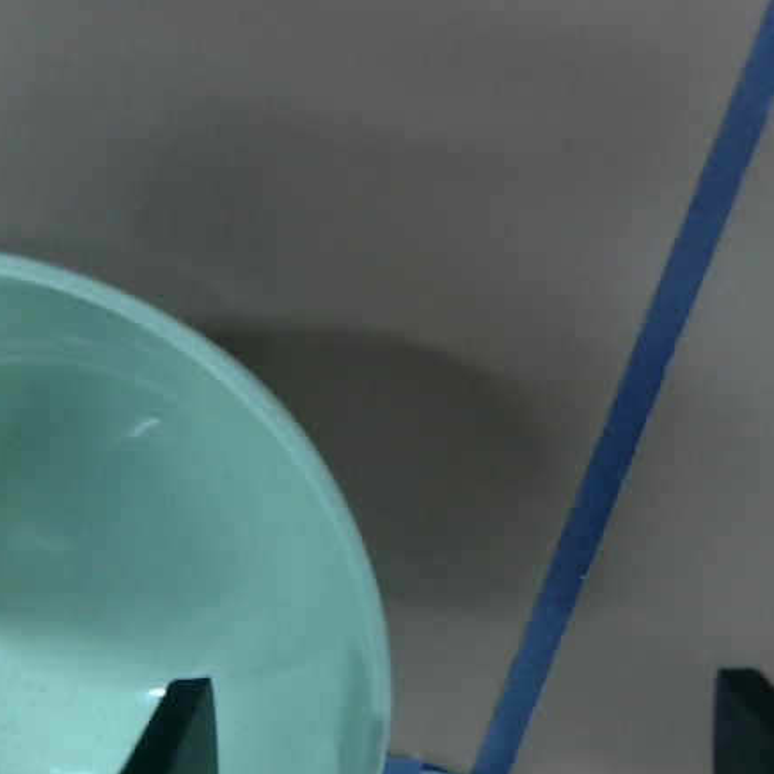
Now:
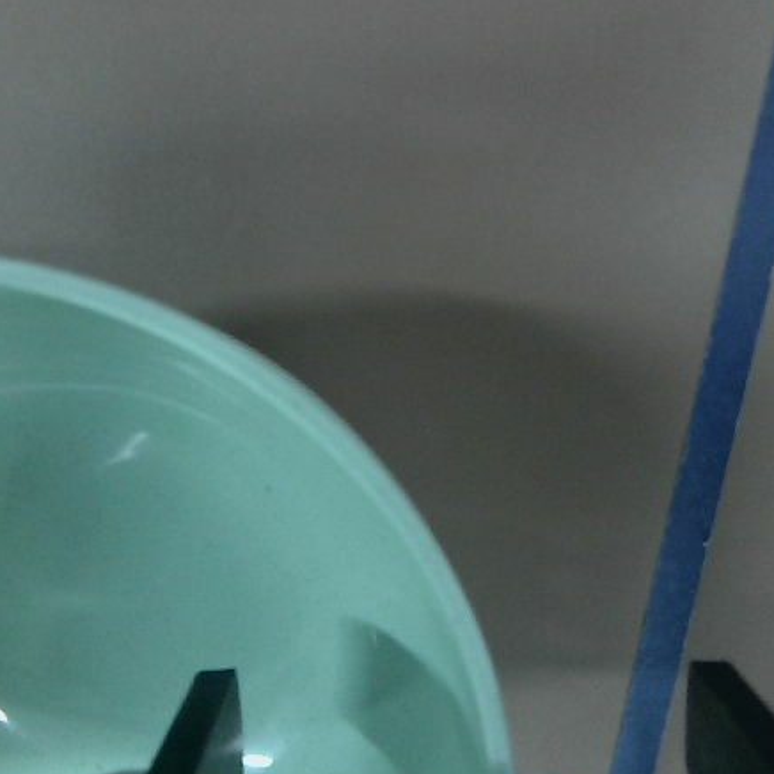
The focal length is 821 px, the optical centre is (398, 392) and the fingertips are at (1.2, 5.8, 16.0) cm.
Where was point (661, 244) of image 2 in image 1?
[587, 314]
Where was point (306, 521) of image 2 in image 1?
[253, 507]
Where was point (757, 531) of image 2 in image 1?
[630, 566]
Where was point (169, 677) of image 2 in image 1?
[115, 618]
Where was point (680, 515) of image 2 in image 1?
[566, 550]
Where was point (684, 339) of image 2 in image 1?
[592, 401]
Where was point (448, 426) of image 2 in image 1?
[387, 446]
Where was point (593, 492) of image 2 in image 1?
[498, 519]
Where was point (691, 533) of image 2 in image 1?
[572, 566]
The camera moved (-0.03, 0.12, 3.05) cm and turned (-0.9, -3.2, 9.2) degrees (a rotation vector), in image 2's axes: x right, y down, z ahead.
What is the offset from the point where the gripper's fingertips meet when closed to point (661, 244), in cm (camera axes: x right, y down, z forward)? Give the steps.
In image 1: (587, 314)
Lens distortion: small
With the camera's turn undone = (587, 314) rotated by (0.9, 3.2, -9.2) degrees = (620, 266)
Disparity in x = 620 - 661 = -41 px
Pixels from centre = 620 - 398 = 222 px
Depth = (focal length × move right - pixels from centre × move ahead) / disparity = (821 × (-0.03) - 222 × 3.05) / (-41) = (-24.63 - 677.1) / (-41) = -701.73 / (-41) = 17.1 cm
Right of the camera = (x - centre x) × depth / focal length = (661 - 398) × 17.1 / 821 = 5.5 cm
Down from the camera = (y - centre y) × depth / focal length = (244 - 392) × 17.1 / 821 = -3.1 cm
From the fingertips = (right, down, depth) - fingertips = (5.5, -3.1, 17.1) - (1.2, 5.8, 16.0) = (4.3, -8.9, 1.1) cm
Is that point where the fingertips would close? no
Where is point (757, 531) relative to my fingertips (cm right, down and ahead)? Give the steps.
In image 1: (630, 566)
Lens distortion: small
With the camera's turn undone = (630, 566) rotated by (0.9, 3.2, -9.2) degrees = (704, 512)
Disparity in x = 704 - 757 = -53 px
Pixels from centre = 704 - 398 = 306 px
Depth = (focal length × move right - pixels from centre × move ahead) / disparity = (821 × (-0.03) - 306 × 3.05) / (-53) = (-24.63 - 933.3) / (-53) = -957.93 / (-53) = 18.1 cm
Right of the camera = (x - centre x) × depth / focal length = (757 - 398) × 18.1 / 821 = 7.9 cm
Down from the camera = (y - centre y) × depth / focal length = (531 - 392) × 18.1 / 821 = 3.1 cm
From the fingertips = (right, down, depth) - fingertips = (7.9, 3.1, 18.1) - (1.2, 5.8, 16.0) = (6.7, -2.7, 2.1) cm
Is that point where the fingertips would close? no
